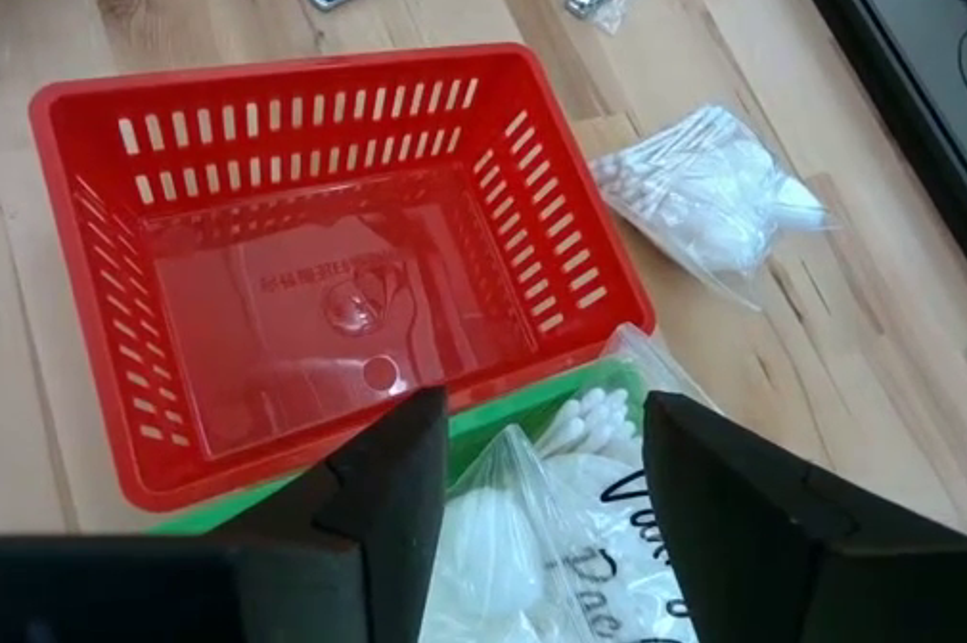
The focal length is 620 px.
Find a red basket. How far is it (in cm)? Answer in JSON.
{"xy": [339, 243], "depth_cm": 23.1}
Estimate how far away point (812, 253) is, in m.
0.317
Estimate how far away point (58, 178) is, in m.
0.152
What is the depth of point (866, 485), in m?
0.278
